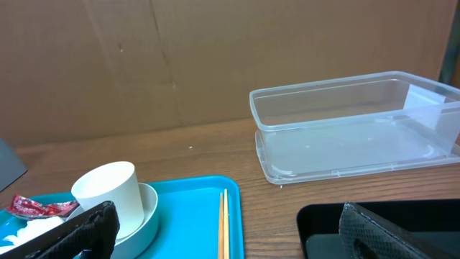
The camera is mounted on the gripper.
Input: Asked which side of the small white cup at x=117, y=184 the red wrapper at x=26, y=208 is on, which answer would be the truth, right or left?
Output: left
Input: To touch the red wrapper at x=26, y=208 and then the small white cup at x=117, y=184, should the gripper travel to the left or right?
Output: right
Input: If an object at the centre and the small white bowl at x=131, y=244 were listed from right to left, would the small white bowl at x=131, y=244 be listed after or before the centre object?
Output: after
